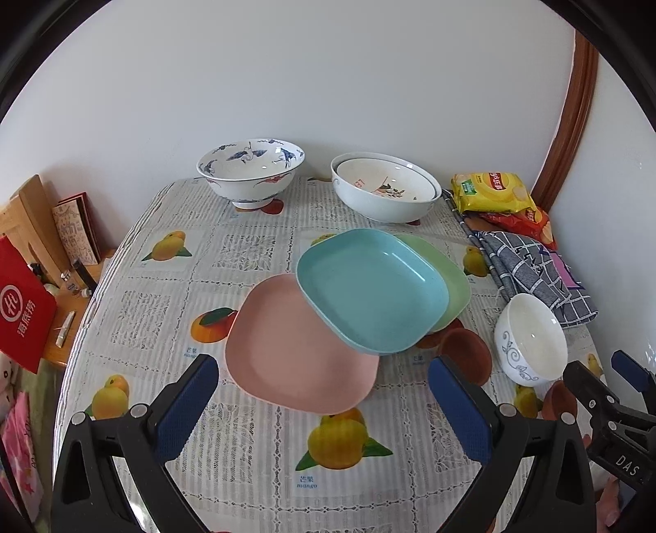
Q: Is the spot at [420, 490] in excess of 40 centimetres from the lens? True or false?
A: False.
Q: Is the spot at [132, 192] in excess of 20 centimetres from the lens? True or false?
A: True.
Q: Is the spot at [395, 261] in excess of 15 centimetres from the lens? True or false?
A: True.
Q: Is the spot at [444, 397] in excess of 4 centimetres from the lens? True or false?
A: True.
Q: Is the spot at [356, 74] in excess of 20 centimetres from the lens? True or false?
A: True.
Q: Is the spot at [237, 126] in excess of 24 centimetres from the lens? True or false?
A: True.
